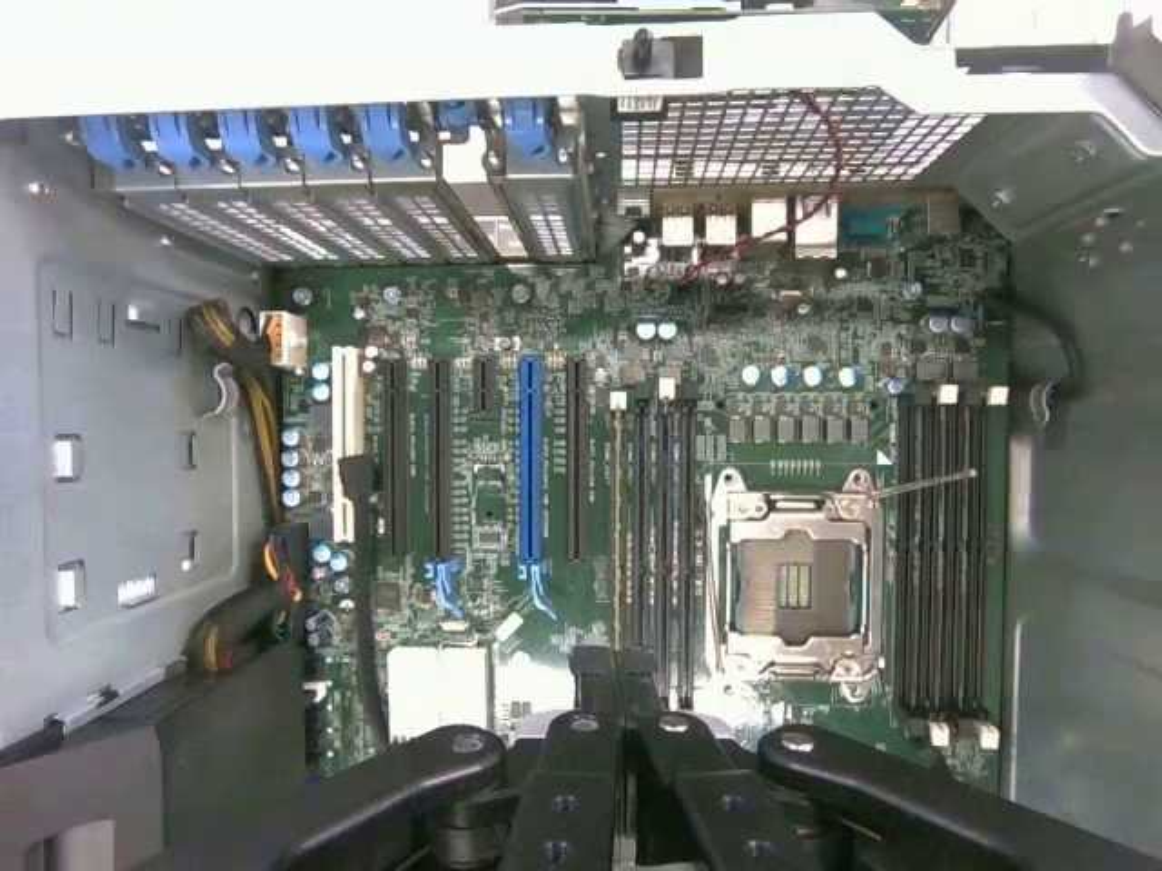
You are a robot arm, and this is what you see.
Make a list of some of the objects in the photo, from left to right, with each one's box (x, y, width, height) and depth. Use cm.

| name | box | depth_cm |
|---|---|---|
| blue plastic latch | [80, 116, 67, 55] | 20.4 |
| blue plastic latch | [149, 113, 63, 58] | 20.2 |
| blue plastic latch | [218, 111, 60, 56] | 20.1 |
| green motherboard | [274, 207, 734, 582] | 31.4 |
| blue plastic latch | [287, 107, 58, 58] | 20.0 |
| black cable | [340, 455, 50, 294] | 30.6 |
| blue plastic latch | [356, 103, 56, 62] | 19.8 |
| black PCIe slot | [381, 359, 28, 198] | 31.6 |
| blue plastic latch | [425, 559, 38, 60] | 31.0 |
| black PCIe slot | [428, 359, 24, 200] | 32.0 |
| blue plastic latch | [438, 102, 40, 29] | 20.1 |
| black RAM slot | [472, 357, 25, 59] | 31.5 |
| blue plastic latch | [503, 98, 53, 62] | 19.6 |
| blue PCIe slot | [517, 356, 39, 265] | 31.0 |
| black PCIe slot | [566, 357, 24, 204] | 31.6 |
| black PCIe slot | [628, 399, 26, 249] | 31.7 |
| black PCIe slot | [654, 403, 23, 296] | 31.5 |
| black PCIe slot | [675, 401, 24, 309] | 31.5 |
| black PCIe slot | [964, 403, 26, 312] | 30.5 |

